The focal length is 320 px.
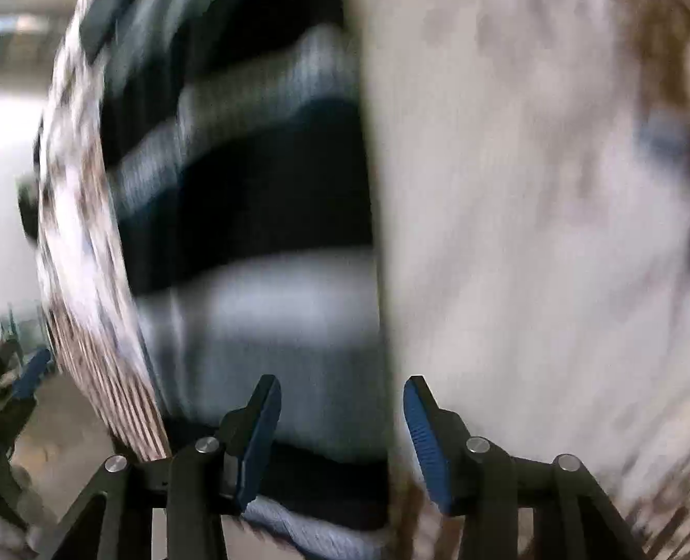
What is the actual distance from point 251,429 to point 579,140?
0.175 metres

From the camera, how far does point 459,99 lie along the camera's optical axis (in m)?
0.130

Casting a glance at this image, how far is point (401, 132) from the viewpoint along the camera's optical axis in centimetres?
14.8

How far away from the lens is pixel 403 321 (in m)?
0.164

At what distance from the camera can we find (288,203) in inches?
6.51

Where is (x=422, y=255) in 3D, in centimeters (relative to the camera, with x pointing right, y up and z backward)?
(3.8, 1.2, -15.4)

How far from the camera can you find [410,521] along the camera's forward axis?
0.182m

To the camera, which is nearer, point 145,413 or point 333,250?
point 333,250

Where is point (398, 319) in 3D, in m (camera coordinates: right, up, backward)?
(0.028, -0.020, -0.166)

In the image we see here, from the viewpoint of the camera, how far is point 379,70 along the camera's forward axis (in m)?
0.146

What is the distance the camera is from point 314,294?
0.167 metres

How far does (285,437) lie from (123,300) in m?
0.269

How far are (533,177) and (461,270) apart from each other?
0.058 metres

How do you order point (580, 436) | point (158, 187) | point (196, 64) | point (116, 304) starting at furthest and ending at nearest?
point (116, 304)
point (158, 187)
point (196, 64)
point (580, 436)

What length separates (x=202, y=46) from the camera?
0.522 feet

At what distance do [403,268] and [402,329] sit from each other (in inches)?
1.28

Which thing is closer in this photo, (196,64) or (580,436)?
(580,436)

